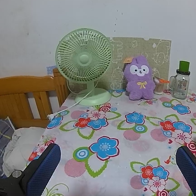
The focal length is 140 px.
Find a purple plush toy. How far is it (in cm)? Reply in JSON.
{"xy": [140, 80], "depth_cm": 62.2}
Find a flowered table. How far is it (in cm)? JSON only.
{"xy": [127, 146], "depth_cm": 38.0}
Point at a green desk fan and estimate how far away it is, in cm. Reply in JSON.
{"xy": [85, 73], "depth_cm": 49.9}
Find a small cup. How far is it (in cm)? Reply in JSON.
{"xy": [159, 87], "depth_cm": 68.1}
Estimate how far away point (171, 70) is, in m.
0.730
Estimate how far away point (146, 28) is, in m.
0.623
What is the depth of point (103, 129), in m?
0.452
